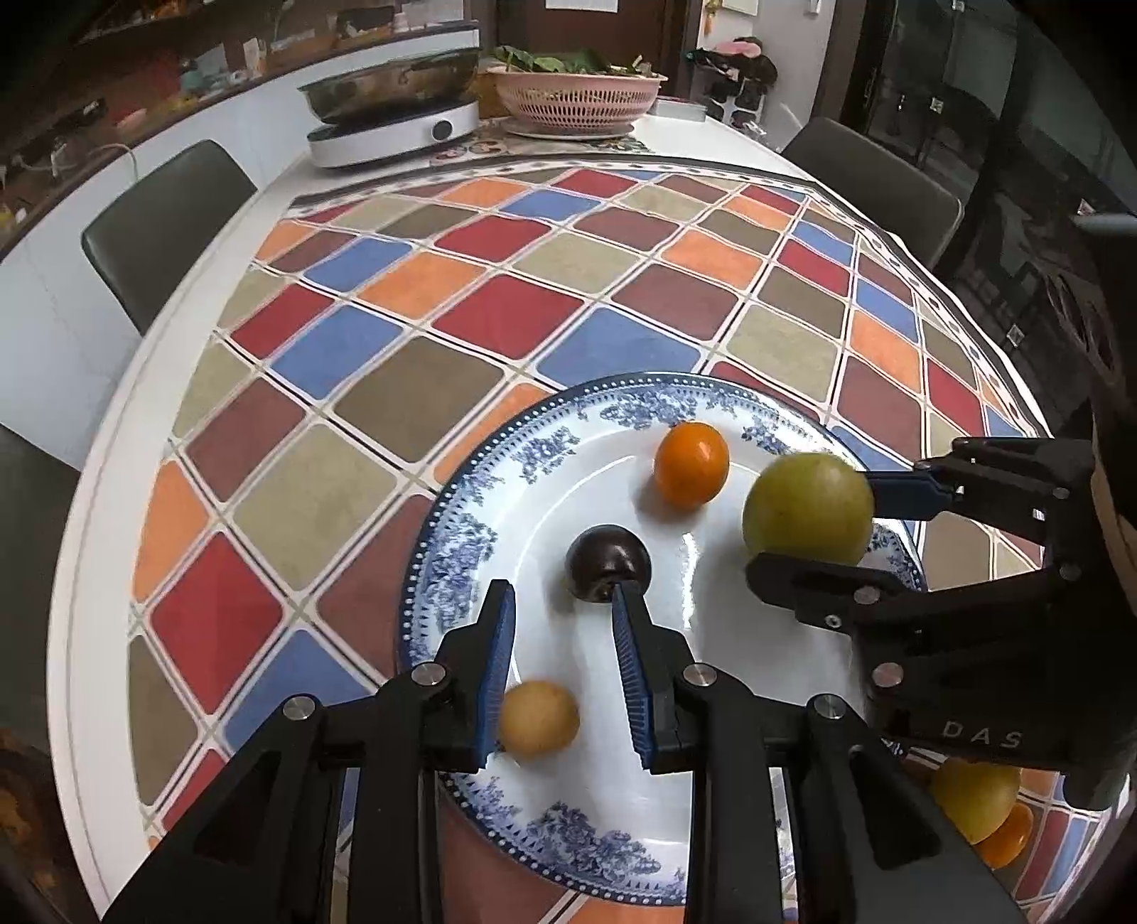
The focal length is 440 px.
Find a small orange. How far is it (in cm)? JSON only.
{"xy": [693, 457], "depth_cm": 15.8}
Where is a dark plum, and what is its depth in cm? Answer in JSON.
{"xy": [605, 553], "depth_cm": 14.0}
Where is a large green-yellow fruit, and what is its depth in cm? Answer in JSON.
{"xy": [811, 505], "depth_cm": 11.8}
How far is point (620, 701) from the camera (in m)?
0.135
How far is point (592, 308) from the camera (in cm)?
24.4
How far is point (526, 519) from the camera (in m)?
0.165
